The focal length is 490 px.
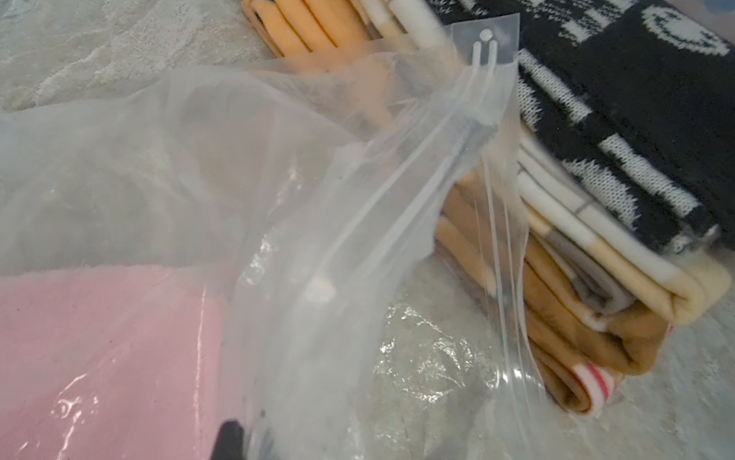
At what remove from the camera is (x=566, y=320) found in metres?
0.39

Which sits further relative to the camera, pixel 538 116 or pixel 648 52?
pixel 648 52

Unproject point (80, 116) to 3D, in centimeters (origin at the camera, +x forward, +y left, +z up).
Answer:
(33.6, 22.3, 8.2)

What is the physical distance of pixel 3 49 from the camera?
0.33 metres

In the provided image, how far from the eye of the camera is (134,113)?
353mm

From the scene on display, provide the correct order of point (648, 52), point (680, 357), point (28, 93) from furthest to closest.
point (680, 357) > point (648, 52) > point (28, 93)

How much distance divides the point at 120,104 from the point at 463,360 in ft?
1.03

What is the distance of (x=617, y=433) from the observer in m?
0.41

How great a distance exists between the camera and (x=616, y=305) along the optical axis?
37.2 centimetres

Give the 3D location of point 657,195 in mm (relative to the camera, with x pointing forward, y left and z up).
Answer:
(352, -170, 24)

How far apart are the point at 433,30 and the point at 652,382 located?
30.0cm

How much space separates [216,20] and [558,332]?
375 millimetres

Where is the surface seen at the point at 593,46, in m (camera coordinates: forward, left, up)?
(0.390, -0.157, 0.127)

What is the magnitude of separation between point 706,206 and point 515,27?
154mm

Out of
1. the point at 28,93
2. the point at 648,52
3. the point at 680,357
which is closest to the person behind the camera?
the point at 28,93

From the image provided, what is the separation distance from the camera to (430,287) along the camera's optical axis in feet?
1.31

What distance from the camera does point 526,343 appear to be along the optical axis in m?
0.40

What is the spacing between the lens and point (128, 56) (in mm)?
378

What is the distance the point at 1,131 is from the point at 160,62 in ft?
0.47

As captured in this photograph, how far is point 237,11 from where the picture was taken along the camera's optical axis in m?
0.46

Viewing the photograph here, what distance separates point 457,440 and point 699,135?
9.66 inches

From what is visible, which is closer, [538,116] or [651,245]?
[651,245]

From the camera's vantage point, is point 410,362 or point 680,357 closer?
point 410,362
